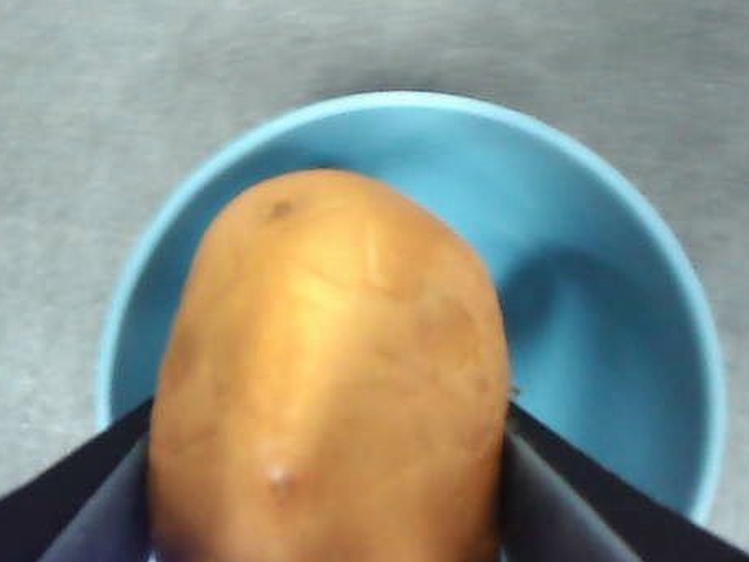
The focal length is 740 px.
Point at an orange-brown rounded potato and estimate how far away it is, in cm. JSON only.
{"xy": [328, 422], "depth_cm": 8.3}
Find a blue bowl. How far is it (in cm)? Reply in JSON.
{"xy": [609, 323], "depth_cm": 16.8}
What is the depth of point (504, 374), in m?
0.11
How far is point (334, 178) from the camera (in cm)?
10.7
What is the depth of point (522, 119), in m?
0.15
